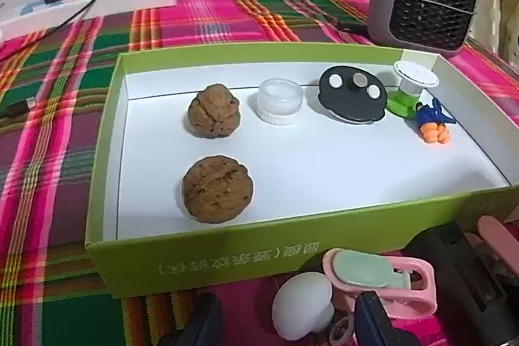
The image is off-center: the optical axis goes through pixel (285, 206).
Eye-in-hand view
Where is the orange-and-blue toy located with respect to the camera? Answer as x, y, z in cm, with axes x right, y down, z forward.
(9.8, -5.9, 21.1)

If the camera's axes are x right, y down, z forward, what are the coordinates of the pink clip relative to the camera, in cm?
(3.3, 2.4, 12.1)

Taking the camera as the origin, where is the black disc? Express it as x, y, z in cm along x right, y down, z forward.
(4.2, -7.5, 21.2)

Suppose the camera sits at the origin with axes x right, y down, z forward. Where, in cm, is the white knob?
(0.5, 3.0, 11.0)

